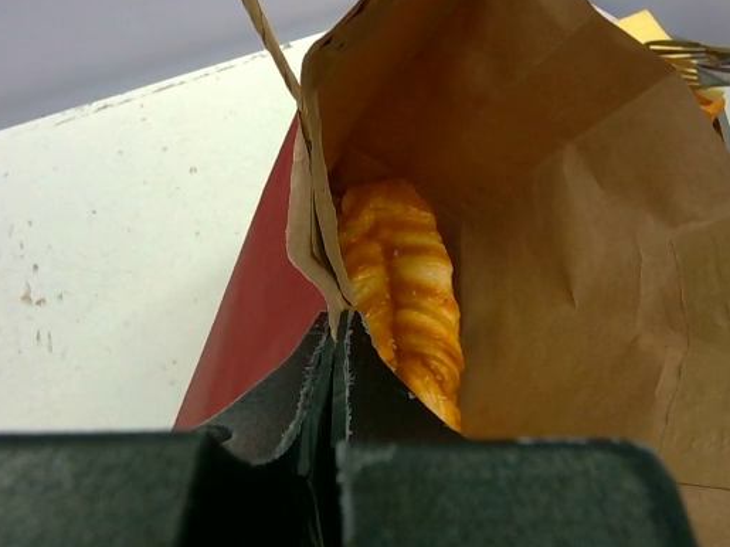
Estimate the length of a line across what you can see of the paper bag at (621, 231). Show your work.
Real size ≈ 21.2 cm
Edges: (461, 404), (713, 133)
Size in pixels = √((713 − 461)² + (404 − 133)²) = 370 px
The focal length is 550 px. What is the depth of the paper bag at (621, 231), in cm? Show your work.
Distance from the camera = focal length × real size ÷ size in pixels = 550 × 21.2 ÷ 370 = 31.5 cm
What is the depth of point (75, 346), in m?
0.42
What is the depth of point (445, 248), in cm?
40.3
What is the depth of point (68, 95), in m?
0.62
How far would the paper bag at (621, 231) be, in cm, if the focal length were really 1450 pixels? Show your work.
Distance from the camera = focal length × real size ÷ size in pixels = 1450 × 21.2 ÷ 370 = 83.1 cm
